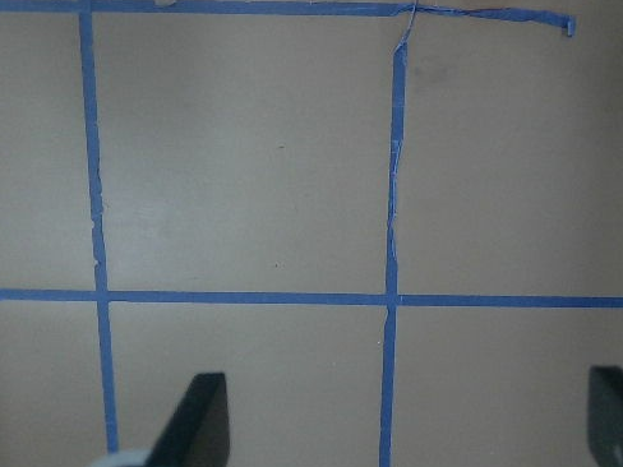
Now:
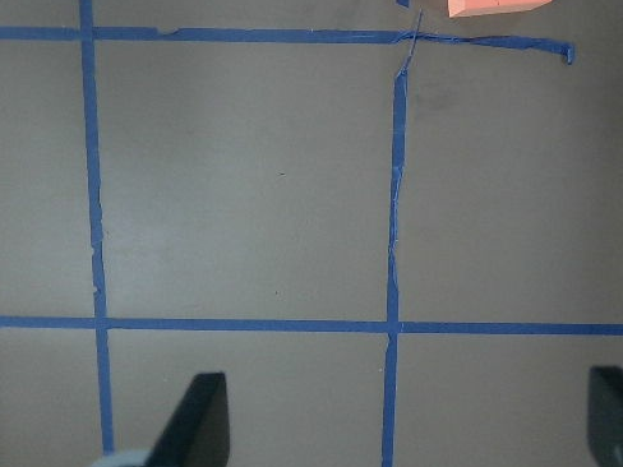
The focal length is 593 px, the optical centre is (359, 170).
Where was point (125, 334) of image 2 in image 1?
[126, 307]
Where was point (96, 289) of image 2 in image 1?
[96, 261]
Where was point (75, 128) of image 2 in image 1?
[74, 101]
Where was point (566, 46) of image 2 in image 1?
[566, 19]
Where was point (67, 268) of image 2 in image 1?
[67, 241]
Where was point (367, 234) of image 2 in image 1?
[366, 207]
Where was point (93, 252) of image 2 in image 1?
[93, 224]
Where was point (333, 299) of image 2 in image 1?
[332, 272]
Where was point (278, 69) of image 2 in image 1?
[277, 41]
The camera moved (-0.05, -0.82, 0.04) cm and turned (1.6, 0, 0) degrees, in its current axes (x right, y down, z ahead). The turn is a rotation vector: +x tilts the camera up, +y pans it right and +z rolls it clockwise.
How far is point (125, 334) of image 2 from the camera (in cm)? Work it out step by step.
Same point in image 1: (126, 307)
Lens distortion: small
Corrected for the turn = (126, 307) rotated by (-1.6, 0, 0) degrees = (124, 325)
Parallax in y = 325 - 334 = -9 px, too small to triangulate
Estimated depth: about 49.9 cm
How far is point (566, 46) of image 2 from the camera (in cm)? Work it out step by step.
Same point in image 1: (566, 19)
Lens distortion: small
Corrected for the turn = (566, 19) rotated by (-1.6, 0, 0) degrees = (565, 37)
Parallax in y = 37 - 46 = -9 px, too small to triangulate
Estimated depth: about 46.3 cm
